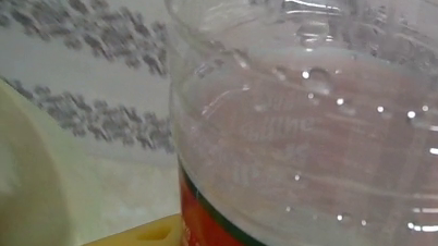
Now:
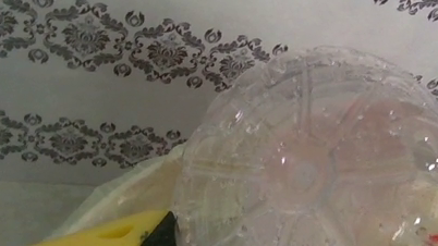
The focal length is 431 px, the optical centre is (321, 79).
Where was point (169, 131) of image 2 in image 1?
out of view
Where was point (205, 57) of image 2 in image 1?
out of view
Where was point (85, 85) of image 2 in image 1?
out of view
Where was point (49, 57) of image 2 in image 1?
out of view
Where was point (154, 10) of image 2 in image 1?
out of view
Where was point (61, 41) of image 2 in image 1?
out of view
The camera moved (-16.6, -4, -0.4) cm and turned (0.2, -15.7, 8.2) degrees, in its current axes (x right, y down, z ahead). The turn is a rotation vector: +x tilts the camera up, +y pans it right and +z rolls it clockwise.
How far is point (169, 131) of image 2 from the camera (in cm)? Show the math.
In image 1: out of view, so can't triangulate
Depth: about 42.1 cm
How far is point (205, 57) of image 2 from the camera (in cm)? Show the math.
In image 1: out of view, so can't triangulate
Depth: about 36.3 cm
